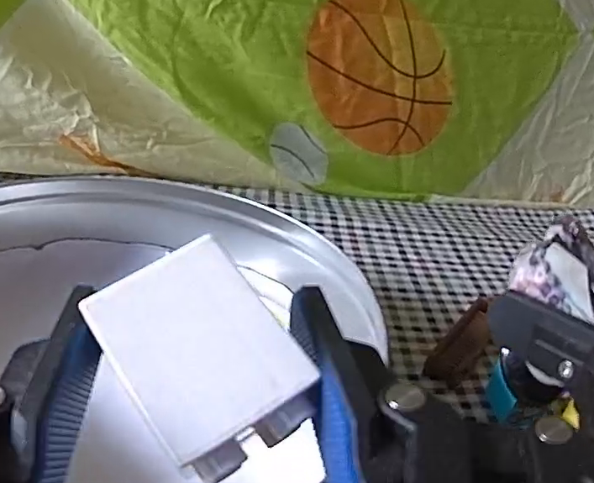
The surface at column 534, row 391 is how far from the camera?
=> I'd say 0.151 meters.
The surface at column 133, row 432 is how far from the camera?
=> I'd say 0.217 meters.
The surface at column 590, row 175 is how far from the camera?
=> I'd say 0.552 meters.
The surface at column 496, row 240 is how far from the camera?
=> I'd say 0.478 meters.
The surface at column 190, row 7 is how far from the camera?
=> I'd say 0.396 meters.
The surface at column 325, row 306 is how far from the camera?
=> I'd say 0.114 meters.
